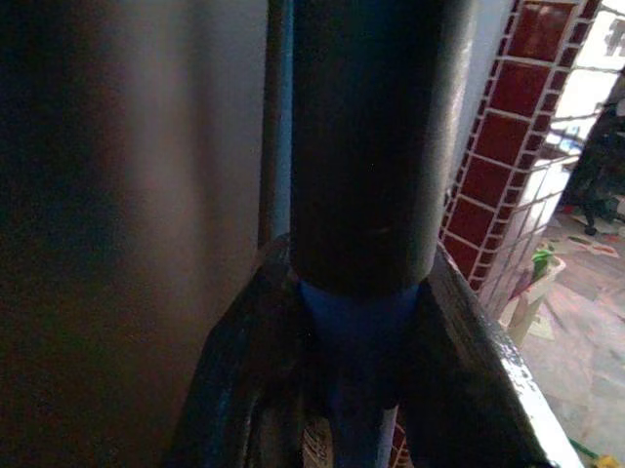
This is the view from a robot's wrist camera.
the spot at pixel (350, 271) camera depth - 6.0 centimetres
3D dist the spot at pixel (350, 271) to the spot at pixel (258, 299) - 1.5 centimetres
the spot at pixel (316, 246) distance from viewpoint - 6.1 centimetres
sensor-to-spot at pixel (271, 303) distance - 6.2 centimetres
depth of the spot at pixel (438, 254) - 7.1 centimetres
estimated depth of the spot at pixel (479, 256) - 46.1 centimetres
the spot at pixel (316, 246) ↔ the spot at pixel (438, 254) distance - 2.4 centimetres
